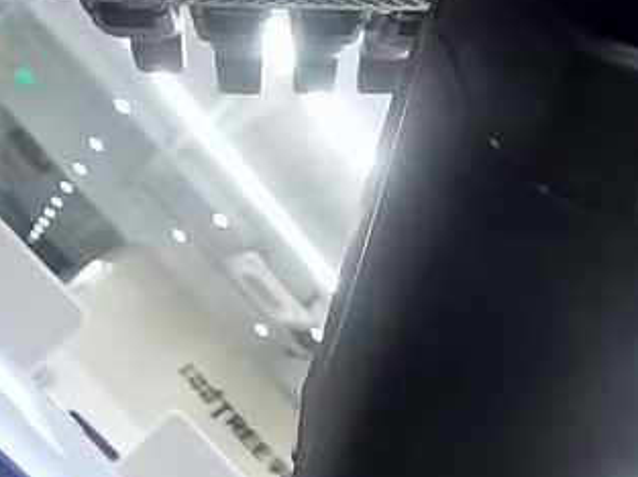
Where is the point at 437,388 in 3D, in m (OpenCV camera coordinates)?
(0.010, 0.013, 0.053)

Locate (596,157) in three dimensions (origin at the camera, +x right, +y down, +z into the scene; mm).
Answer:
(20, -6, 44)

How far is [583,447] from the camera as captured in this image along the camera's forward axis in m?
0.053

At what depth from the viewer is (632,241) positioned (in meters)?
0.046

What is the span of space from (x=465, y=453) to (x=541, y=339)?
1.2 cm

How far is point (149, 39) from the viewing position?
5.76 inches

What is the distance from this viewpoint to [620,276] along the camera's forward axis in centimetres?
4.7

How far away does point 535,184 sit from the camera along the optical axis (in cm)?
4.6

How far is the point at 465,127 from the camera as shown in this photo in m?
0.047

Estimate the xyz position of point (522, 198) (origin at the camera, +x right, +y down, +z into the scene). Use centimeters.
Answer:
(1.6, -0.3, 4.7)

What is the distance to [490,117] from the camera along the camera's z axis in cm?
4.6

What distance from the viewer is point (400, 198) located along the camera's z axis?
0.171 ft

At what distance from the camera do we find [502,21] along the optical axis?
4.6cm

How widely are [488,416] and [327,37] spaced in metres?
0.116

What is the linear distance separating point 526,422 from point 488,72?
2.9cm
